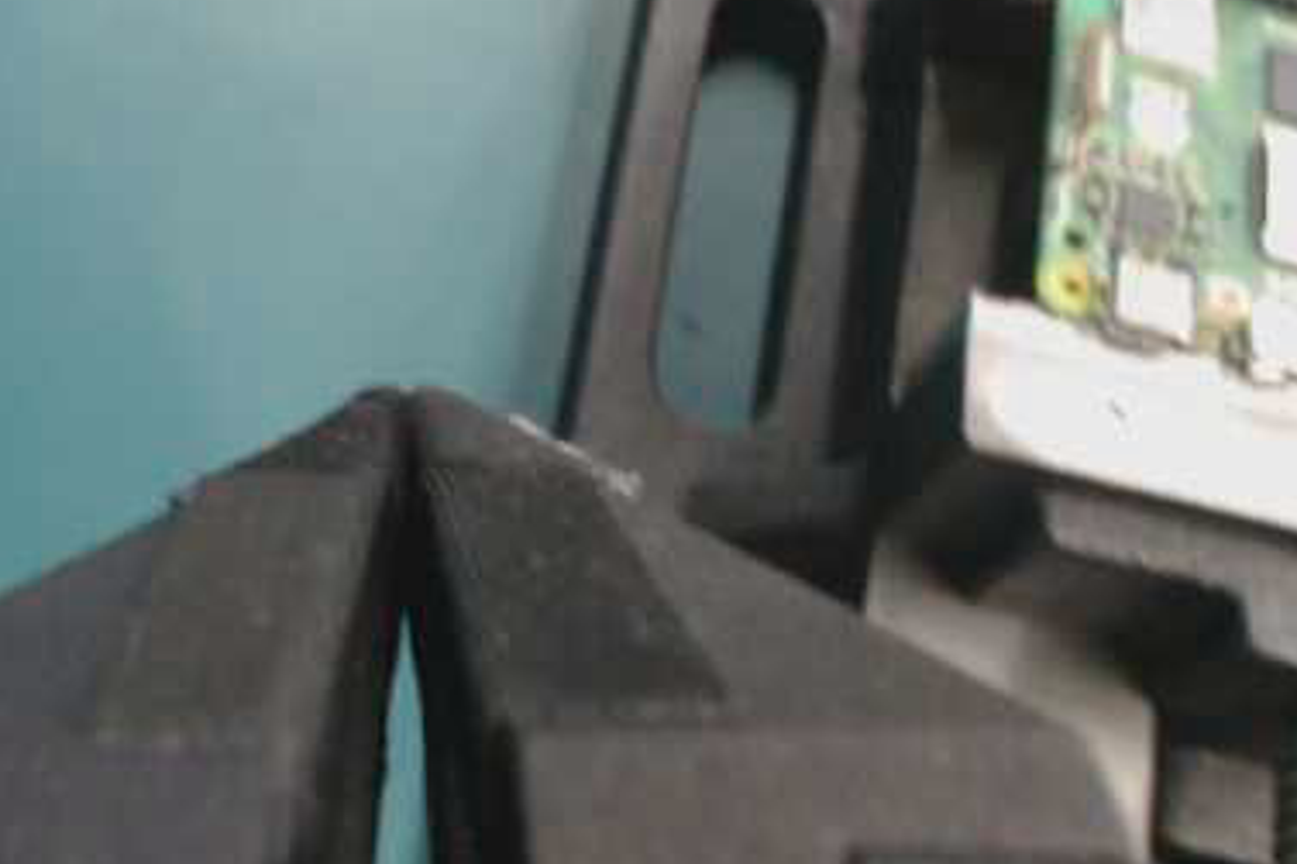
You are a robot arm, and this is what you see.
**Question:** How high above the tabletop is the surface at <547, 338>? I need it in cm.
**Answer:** 0 centimetres

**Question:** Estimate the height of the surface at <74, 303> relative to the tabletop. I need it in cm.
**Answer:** 0 centimetres

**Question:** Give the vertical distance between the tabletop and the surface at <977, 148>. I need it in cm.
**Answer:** 3 centimetres

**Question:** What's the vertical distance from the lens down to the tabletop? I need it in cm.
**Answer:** 25 centimetres

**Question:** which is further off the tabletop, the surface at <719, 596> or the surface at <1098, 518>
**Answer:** The surface at <719, 596>

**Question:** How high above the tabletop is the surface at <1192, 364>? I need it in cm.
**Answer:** 6 centimetres

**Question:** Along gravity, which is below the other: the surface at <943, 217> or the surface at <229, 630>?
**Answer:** The surface at <943, 217>

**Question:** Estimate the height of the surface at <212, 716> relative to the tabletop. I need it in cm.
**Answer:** 18 centimetres

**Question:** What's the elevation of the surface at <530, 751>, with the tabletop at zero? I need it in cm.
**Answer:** 18 centimetres

